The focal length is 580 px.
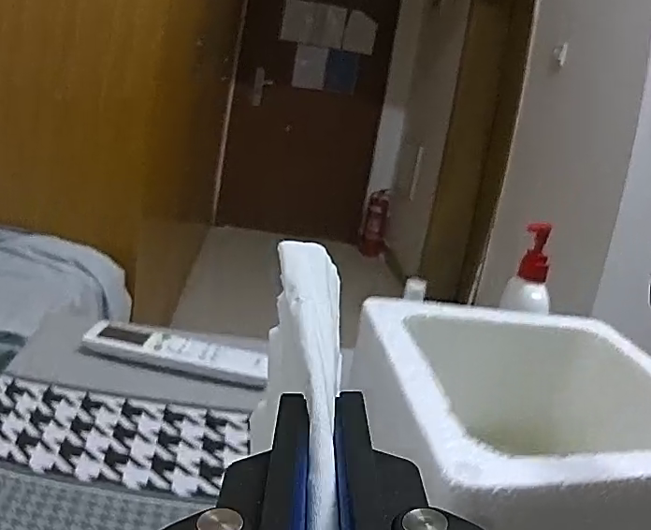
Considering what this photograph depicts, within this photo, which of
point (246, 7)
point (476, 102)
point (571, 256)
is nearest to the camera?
point (571, 256)

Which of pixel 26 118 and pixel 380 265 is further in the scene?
pixel 380 265

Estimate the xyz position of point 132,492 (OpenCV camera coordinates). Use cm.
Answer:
(-13.4, 15.8, 36.4)

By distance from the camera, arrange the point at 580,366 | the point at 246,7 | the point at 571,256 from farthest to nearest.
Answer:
the point at 246,7 > the point at 571,256 > the point at 580,366

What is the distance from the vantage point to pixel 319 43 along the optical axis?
376.3 cm

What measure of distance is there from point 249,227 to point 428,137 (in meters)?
1.493

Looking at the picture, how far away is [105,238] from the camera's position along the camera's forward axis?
1463mm

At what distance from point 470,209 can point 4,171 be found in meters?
2.274

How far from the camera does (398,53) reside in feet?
12.561

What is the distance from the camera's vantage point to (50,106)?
4.393 feet

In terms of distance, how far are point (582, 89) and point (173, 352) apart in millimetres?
1659

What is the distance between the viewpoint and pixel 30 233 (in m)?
1.435

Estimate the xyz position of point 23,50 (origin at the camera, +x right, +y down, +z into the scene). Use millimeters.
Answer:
(-788, -561, 1285)

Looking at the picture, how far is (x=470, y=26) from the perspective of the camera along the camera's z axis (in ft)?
9.046

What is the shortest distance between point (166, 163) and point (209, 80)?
99.7 centimetres

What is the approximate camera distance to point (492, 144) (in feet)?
8.481

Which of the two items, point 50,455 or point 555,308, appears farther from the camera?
point 555,308

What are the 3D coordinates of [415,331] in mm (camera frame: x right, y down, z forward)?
(53, 39, 332)

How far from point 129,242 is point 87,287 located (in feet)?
0.702

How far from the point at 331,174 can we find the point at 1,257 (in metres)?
2.951

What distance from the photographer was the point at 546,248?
184.3 cm

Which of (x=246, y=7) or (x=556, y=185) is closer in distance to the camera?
(x=556, y=185)

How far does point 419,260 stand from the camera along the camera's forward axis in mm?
3177
